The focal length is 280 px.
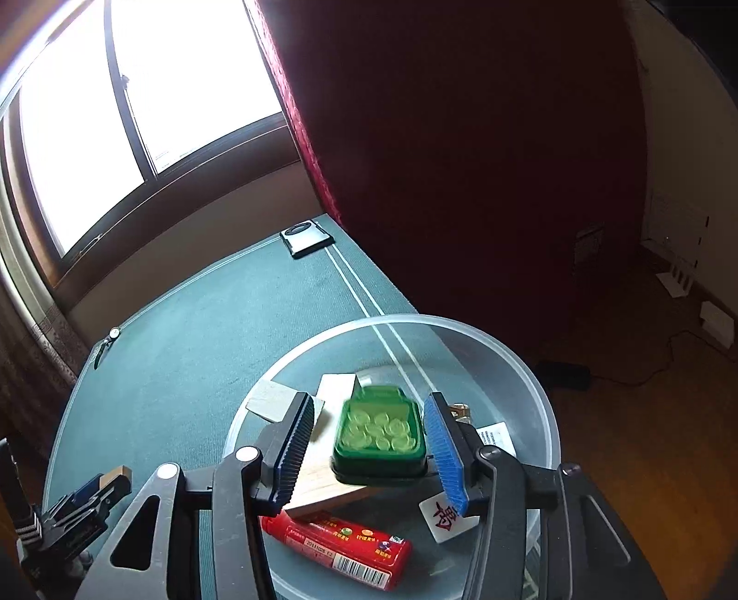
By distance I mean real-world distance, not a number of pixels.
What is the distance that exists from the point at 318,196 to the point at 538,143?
24.48 inches

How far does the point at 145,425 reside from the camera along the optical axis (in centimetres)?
25.6

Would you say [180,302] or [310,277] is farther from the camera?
[180,302]

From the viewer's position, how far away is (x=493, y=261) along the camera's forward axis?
703 mm

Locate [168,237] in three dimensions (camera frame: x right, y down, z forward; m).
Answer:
(-0.575, -0.247, 0.630)

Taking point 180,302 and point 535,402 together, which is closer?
point 535,402

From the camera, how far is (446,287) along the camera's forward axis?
69.5 cm

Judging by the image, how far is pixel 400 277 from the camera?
636mm

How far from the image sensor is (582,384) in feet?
2.628

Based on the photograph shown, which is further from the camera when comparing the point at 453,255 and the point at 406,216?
the point at 453,255

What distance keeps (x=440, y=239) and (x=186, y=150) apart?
2.636 feet

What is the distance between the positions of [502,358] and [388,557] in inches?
5.89

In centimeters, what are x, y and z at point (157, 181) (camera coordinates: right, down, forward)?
(-65.4, -44.1, 60.8)

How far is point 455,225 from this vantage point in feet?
2.004

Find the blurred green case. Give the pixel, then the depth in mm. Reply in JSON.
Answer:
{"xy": [378, 434], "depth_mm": 103}

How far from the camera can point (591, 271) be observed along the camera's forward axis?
917mm

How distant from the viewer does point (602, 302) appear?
1025 millimetres

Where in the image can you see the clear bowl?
(521, 369)

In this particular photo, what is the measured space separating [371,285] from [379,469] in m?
0.268
